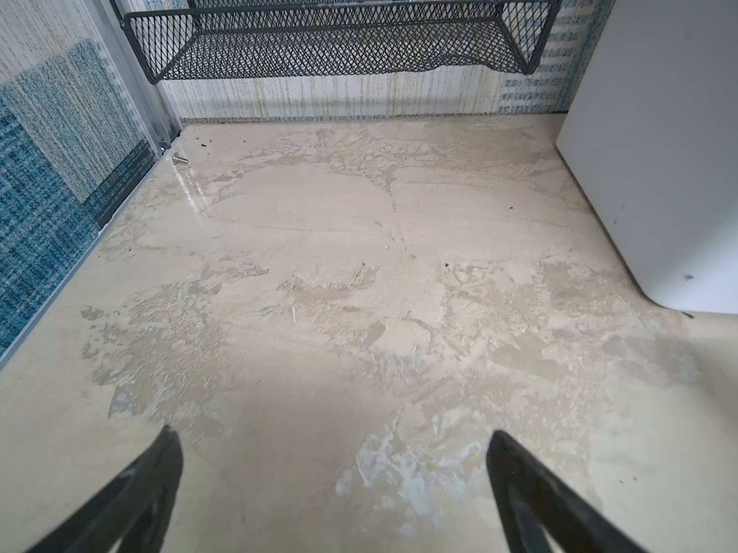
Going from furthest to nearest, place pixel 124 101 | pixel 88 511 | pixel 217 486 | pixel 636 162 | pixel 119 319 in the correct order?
1. pixel 124 101
2. pixel 636 162
3. pixel 119 319
4. pixel 217 486
5. pixel 88 511

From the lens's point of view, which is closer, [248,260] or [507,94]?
[248,260]

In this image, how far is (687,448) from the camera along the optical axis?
6.70 inches

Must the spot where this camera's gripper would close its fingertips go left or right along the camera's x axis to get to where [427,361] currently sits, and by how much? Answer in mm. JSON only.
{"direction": "right", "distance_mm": 45}

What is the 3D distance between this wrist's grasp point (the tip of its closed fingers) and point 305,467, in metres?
0.075

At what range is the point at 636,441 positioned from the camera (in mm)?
171

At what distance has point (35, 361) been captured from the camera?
7.01 inches

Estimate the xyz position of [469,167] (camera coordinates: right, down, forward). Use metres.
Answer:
(0.095, -0.101, 0.314)

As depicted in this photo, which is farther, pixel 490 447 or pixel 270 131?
pixel 270 131

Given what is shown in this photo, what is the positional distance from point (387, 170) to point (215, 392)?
0.237m

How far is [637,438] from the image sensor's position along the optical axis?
172 millimetres

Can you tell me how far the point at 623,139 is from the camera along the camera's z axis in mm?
239

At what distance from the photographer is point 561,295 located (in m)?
0.223

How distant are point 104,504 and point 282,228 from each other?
0.214 metres

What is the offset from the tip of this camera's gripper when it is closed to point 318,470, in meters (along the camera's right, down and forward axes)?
(-0.014, 0.041, 0.059)

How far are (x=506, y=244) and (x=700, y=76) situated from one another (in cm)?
12.4

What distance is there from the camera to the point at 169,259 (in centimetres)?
23.3

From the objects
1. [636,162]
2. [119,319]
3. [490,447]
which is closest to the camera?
[490,447]

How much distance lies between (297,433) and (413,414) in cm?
6.3

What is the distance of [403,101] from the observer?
1.239 feet

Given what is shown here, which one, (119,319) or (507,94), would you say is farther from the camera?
(507,94)

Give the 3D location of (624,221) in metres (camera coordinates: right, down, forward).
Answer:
(0.175, -0.036, 0.236)

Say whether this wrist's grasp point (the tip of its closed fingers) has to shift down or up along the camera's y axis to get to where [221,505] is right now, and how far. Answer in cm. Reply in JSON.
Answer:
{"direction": "down", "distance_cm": 5.4}

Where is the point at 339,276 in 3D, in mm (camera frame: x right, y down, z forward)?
(-23, 0, 227)

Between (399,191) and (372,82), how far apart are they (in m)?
0.158

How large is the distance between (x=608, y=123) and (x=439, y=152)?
132mm

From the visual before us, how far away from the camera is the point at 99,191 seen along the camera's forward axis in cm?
31.6
